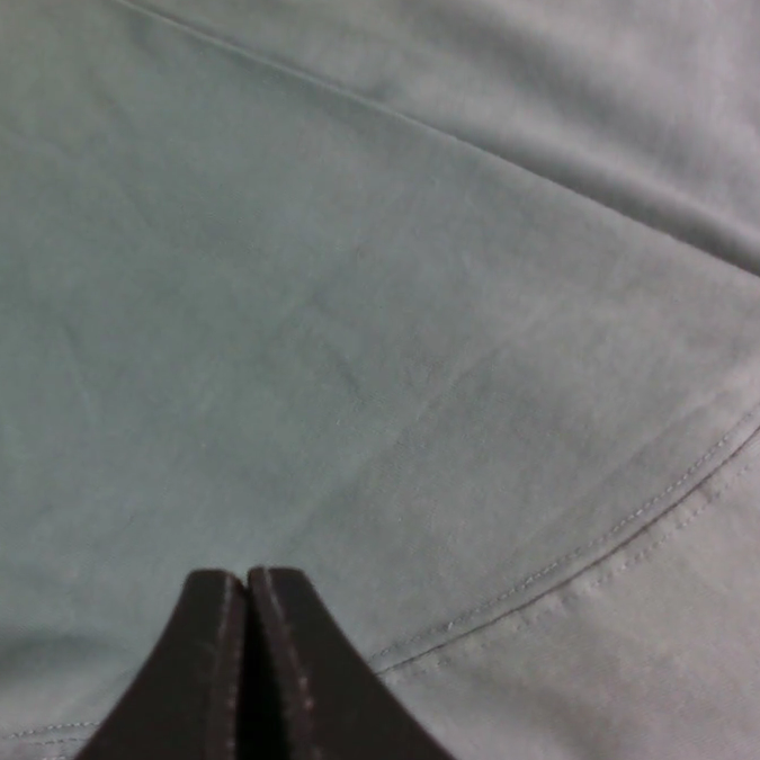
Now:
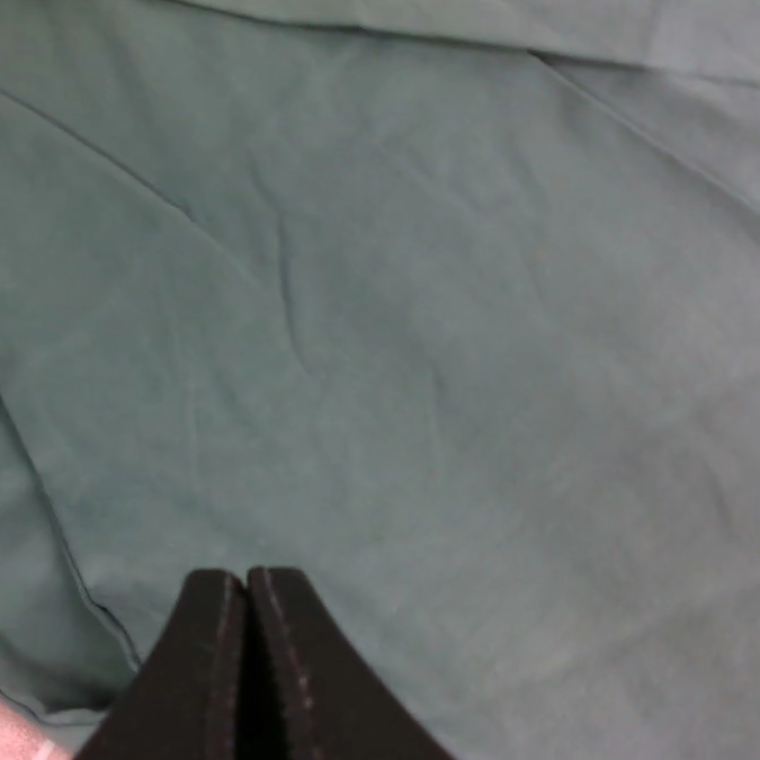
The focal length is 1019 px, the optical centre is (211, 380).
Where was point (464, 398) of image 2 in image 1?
[99, 344]
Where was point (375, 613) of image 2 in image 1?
[61, 584]
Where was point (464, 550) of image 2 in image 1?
[132, 494]
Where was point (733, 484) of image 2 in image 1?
[360, 355]
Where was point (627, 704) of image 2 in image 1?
hidden
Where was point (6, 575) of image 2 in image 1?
out of view
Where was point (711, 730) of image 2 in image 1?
[392, 595]
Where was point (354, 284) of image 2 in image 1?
out of view
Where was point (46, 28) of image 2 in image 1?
out of view
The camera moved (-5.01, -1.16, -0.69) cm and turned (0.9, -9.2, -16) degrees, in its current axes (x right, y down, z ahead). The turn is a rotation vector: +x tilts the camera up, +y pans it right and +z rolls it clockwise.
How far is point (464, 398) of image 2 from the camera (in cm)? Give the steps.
In image 1: (99, 344)
Lens distortion: small
With the camera's turn undone = (99, 344) rotated by (-0.9, 9.2, 16) degrees = (273, 353)
Disparity in x = 273 - 464 = -191 px
Pixels from centre = 273 - 211 = 62 px
Depth = (focal length · move right - pixels from centre · move ahead) / disparity = (1019 · (-5.01) - 62 · (-0.69)) / (-191) = (-5105.19 - (-42.78)) / (-191) = -5062.41 / (-191) = 26.5 cm
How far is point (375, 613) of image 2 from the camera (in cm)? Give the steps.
In image 1: (61, 584)
Lens distortion: small
With the camera's turn undone = (61, 584) rotated by (-0.9, 9.2, 16) degrees = (172, 571)
Disparity in x = 172 - 375 = -203 px
Pixels from centre = 172 - 211 = -39 px
Depth = (focal length · move right - pixels from centre · move ahead) / disparity = (1019 · (-5.01) - (-39) · (-0.69)) / (-203) = (-5105.19 - 26.91) / (-203) = -5132.1 / (-203) = 25.3 cm
